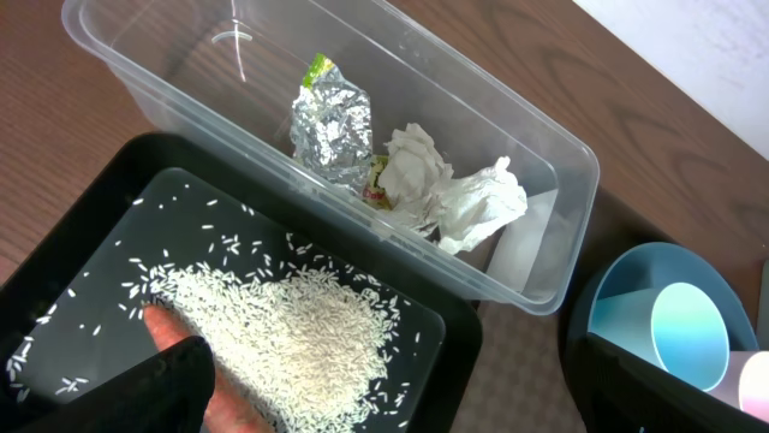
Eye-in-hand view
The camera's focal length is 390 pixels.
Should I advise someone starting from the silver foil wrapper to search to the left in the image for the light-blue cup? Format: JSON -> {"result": "no"}
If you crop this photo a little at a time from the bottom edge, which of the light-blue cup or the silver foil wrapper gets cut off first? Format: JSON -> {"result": "the light-blue cup"}
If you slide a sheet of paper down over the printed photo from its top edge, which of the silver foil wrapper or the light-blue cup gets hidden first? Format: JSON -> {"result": "the silver foil wrapper"}
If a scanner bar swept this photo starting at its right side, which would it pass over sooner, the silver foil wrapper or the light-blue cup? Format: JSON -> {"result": "the light-blue cup"}
